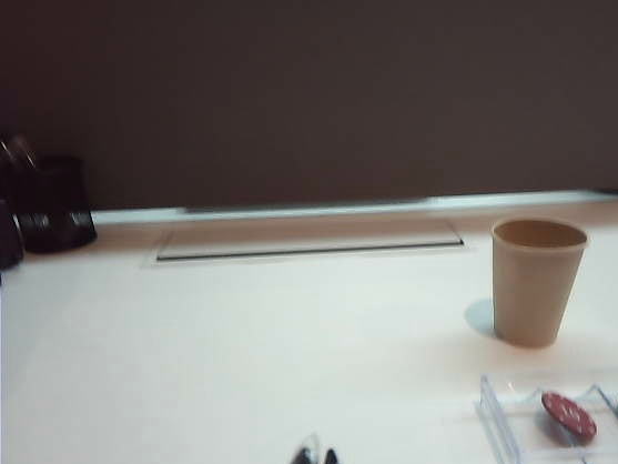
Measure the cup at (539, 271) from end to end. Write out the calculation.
True span ~ 10.9 cm
Opposite edges: (539, 219), (539, 346)
Apparent span = 346 - 219 = 127 px
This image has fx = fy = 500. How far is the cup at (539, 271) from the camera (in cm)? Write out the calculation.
Distance from the camera = focal length * true span / apparent span = 500 * 10.9 / 127 = 42.9 cm
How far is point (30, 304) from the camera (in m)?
0.49
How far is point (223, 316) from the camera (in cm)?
47.2
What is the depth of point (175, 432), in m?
0.34
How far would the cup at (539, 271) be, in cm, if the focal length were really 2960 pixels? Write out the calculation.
Distance from the camera = focal length * true span / apparent span = 2960 * 10.9 / 127 = 254.0 cm
